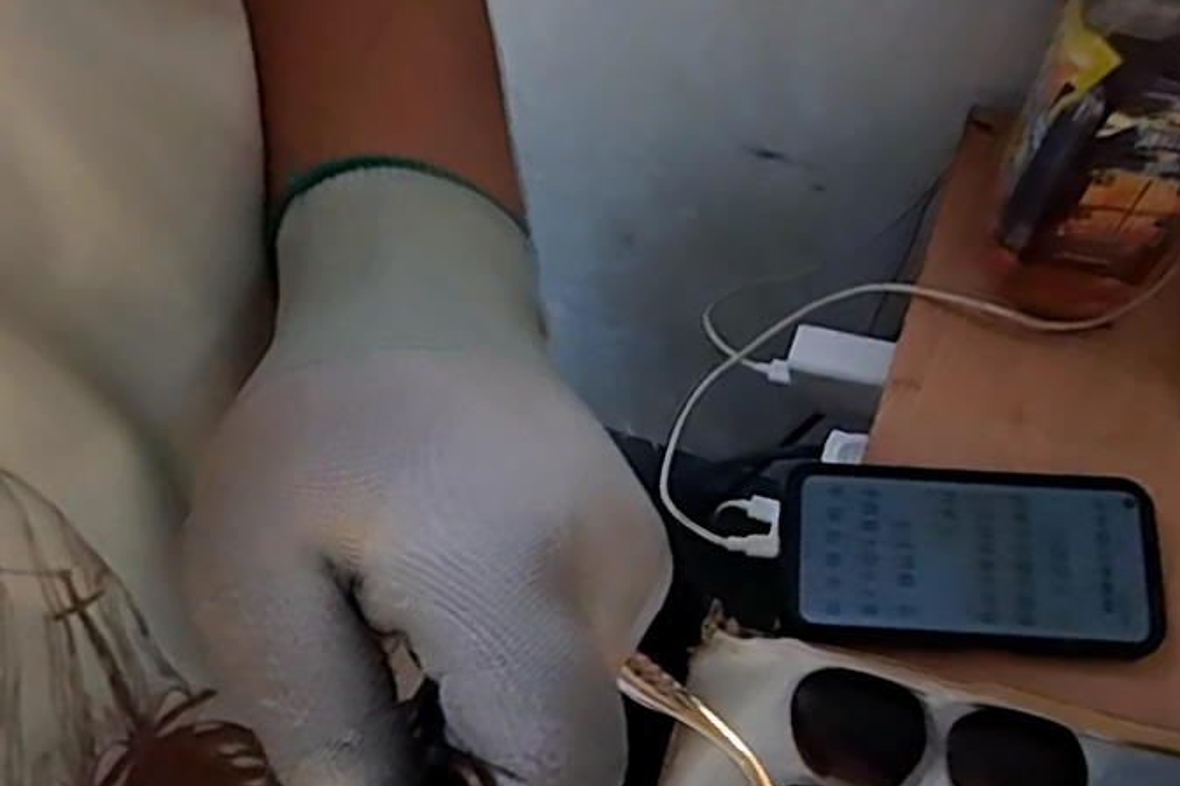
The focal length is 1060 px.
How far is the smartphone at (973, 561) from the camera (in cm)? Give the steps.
Opposite edges: (780, 551), (1162, 573)
Actual span parallel to the image plane ≈ 17.3 cm
Span in the image = √((1162 − 780)² + (573 − 551)²) = 383 px
Depth = focal length × actual span / span in the image = 1060 × 17.3 / 383 = 47.9 cm
